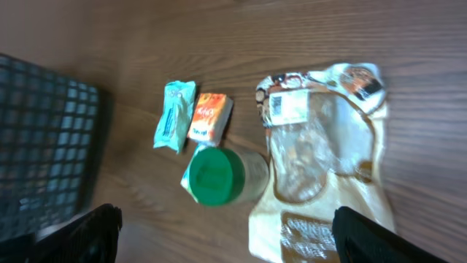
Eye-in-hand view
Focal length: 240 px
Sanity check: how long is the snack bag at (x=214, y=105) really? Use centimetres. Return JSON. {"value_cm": 7.6}
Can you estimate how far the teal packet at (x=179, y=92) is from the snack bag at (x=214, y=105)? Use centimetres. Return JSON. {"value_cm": 9.6}
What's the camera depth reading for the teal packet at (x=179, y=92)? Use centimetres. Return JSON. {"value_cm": 40.8}
